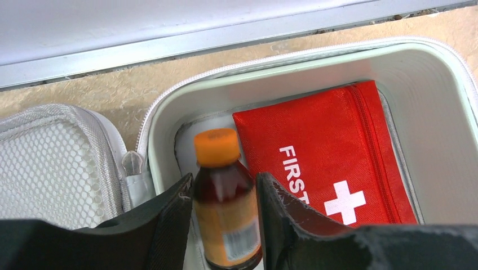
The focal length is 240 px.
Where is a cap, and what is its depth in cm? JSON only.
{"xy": [216, 143], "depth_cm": 15.2}
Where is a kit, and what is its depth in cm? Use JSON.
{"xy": [62, 143], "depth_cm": 12.7}
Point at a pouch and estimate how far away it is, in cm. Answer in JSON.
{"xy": [315, 140], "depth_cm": 20.4}
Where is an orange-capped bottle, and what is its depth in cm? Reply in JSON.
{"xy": [224, 189], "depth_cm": 15.2}
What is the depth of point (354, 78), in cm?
21.0
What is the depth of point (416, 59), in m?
0.18
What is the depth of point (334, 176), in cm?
20.1
